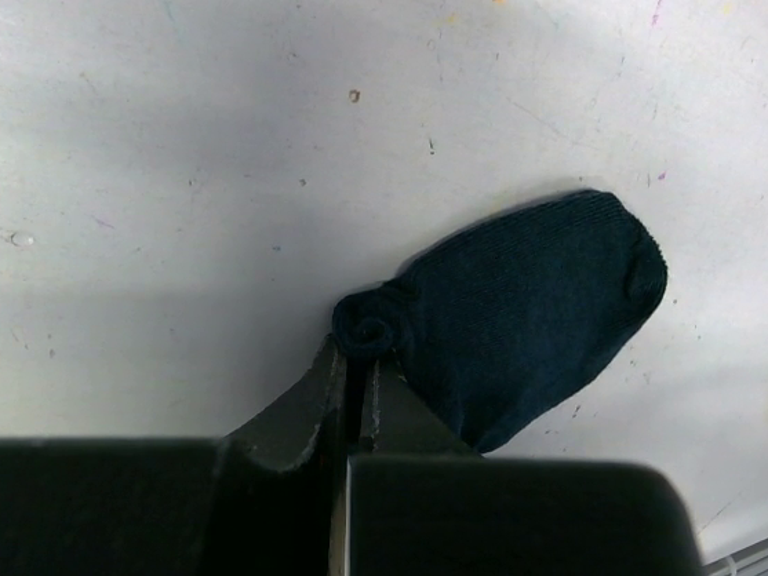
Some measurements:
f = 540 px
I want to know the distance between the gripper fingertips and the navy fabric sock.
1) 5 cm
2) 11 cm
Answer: 1)
